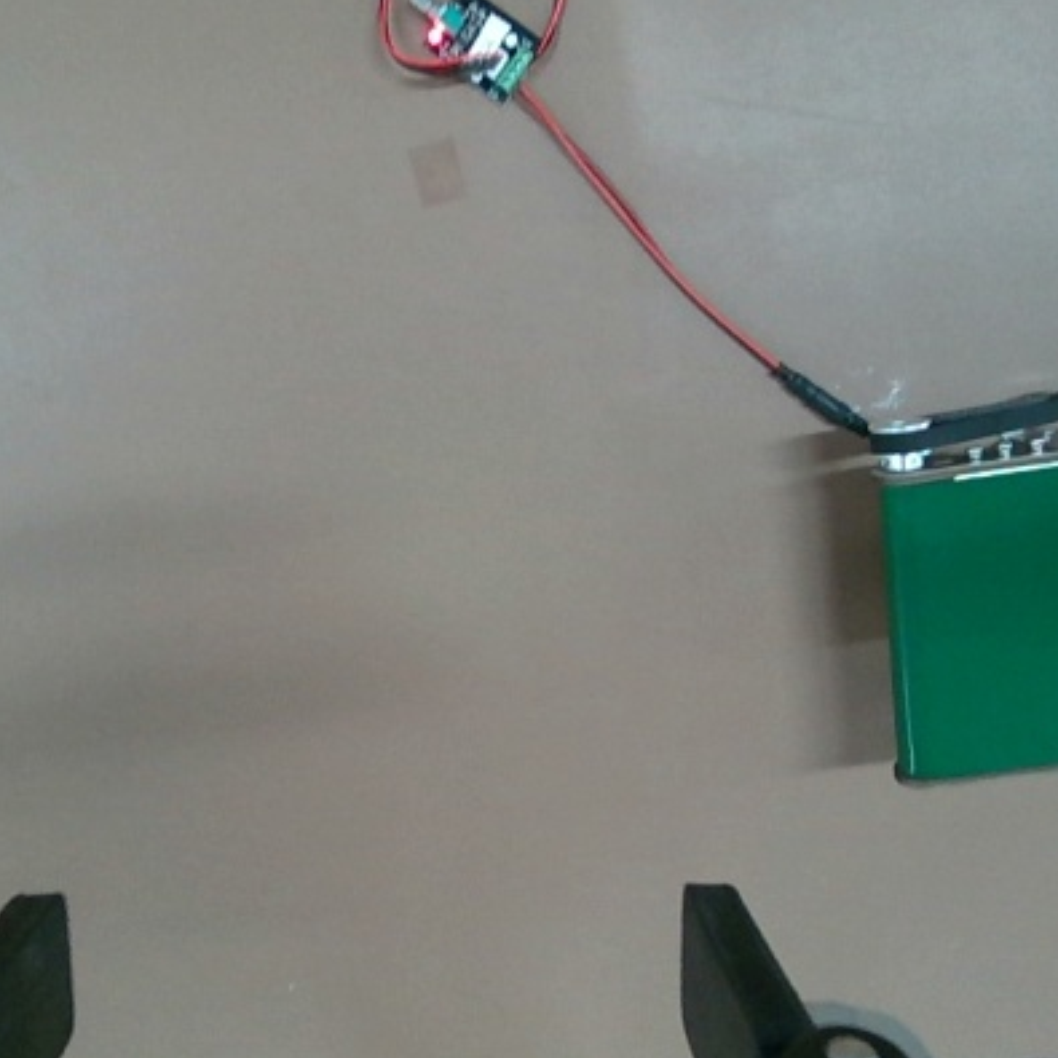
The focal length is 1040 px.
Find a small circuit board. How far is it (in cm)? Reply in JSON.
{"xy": [467, 28], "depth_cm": 49.7}
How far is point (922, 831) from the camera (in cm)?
58.5
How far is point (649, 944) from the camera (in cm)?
60.4
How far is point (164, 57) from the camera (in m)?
0.512
